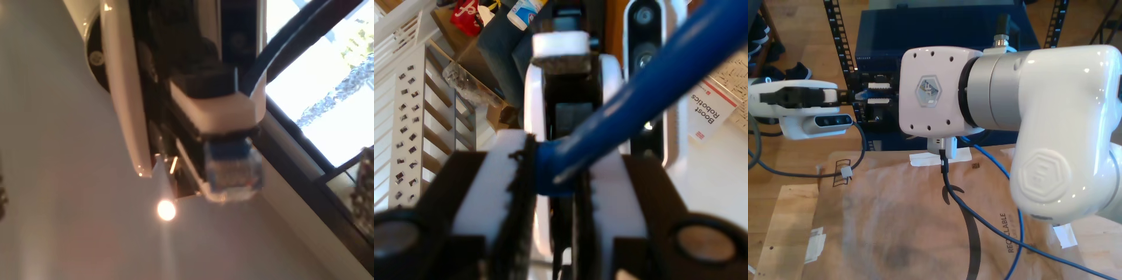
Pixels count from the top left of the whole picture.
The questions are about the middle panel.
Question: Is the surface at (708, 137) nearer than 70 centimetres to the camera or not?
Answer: nope

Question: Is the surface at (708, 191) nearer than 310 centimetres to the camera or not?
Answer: yep

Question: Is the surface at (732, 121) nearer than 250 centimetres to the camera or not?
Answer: yep

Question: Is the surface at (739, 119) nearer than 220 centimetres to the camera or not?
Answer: yep

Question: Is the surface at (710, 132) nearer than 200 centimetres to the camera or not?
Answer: yep

